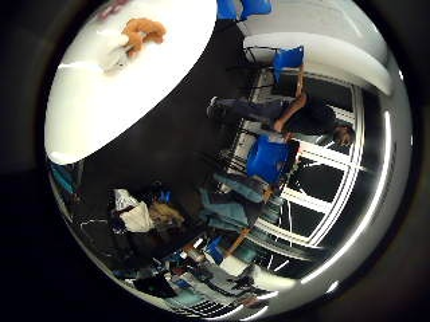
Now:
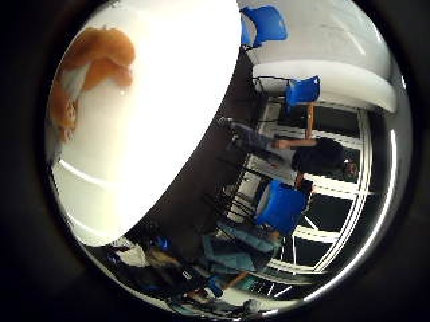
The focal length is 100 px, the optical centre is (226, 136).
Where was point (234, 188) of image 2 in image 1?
[230, 151]
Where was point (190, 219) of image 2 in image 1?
[190, 178]
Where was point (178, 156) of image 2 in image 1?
[179, 75]
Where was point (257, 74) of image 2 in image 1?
[247, 45]
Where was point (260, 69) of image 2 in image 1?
[250, 40]
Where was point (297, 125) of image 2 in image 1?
[289, 94]
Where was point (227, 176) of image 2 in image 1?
[223, 139]
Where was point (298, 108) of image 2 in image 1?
[290, 78]
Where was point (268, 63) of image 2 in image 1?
[258, 35]
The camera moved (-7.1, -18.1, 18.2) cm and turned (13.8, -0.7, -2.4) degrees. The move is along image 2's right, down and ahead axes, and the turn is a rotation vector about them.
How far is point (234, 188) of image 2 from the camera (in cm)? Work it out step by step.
Same point in image 1: (230, 151)
Lens distortion: too large to triangulate
Depth ≈ 178.4 cm
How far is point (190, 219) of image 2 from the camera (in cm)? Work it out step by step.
Same point in image 1: (190, 178)
Lens distortion: too large to triangulate
Depth ≈ 104.7 cm
